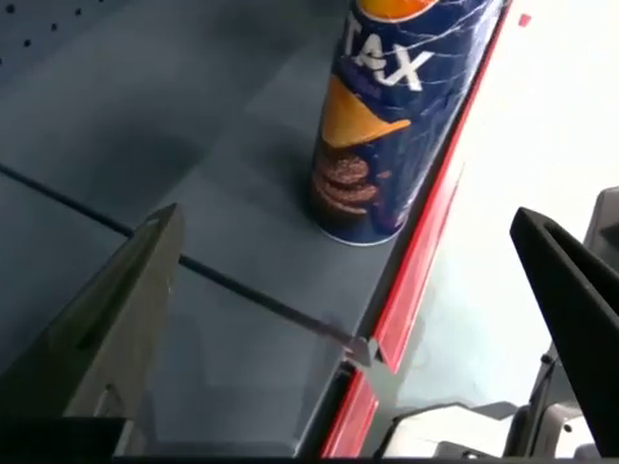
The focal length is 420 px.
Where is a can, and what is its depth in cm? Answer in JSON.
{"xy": [410, 49], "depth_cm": 14.6}
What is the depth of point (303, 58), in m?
0.342
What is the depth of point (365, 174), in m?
0.203
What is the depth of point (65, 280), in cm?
21.5
